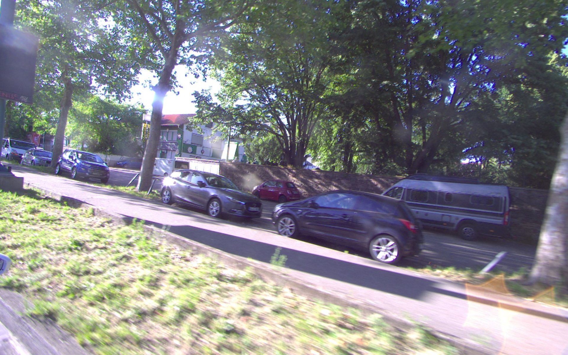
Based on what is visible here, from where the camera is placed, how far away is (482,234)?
12996 millimetres

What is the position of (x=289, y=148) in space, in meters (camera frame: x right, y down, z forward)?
(0.32, -2.94, 24.18)

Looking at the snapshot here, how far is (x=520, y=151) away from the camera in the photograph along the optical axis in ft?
49.6

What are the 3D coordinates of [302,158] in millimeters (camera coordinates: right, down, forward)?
(1401, -2136, 24095)

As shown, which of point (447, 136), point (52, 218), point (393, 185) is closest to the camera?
point (52, 218)

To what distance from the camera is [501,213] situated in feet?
40.7

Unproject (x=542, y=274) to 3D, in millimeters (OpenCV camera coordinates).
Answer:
(4373, 1457, 4965)

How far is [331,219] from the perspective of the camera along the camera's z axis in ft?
22.5

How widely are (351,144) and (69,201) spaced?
2865 cm

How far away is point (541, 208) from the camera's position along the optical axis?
13592mm

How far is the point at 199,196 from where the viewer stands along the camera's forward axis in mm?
9812

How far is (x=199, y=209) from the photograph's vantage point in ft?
32.4

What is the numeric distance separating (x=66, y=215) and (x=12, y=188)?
3998 mm

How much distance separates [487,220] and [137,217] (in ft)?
44.6

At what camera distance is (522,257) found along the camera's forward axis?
995 centimetres

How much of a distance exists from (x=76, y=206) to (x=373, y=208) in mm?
6925

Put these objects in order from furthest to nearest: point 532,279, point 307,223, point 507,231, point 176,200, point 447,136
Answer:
point 447,136
point 507,231
point 176,200
point 307,223
point 532,279

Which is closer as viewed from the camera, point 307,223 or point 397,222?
point 397,222

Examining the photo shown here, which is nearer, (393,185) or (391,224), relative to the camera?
(391,224)

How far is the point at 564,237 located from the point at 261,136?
23.9m

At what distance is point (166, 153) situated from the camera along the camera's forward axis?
43313mm

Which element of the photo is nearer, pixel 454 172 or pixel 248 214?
pixel 248 214

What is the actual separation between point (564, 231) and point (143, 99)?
55.5ft
